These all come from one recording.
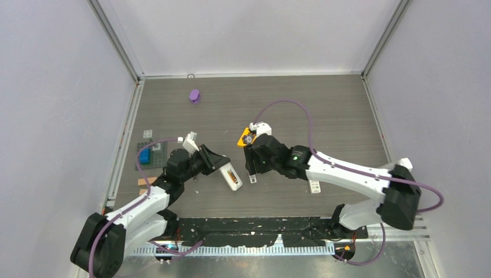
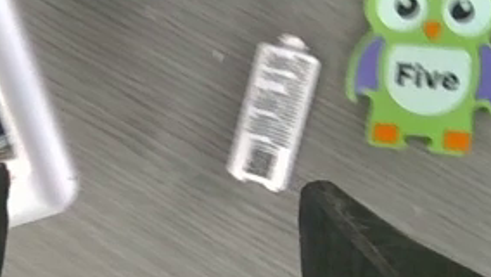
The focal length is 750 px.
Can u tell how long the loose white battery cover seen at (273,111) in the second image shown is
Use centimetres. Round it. The actual length of the loose white battery cover seen at (273,111) in the second image shown is close to 6 cm.
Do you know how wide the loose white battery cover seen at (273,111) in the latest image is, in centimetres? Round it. Side to side, the width of the loose white battery cover seen at (273,111) in the latest image is about 3 cm.
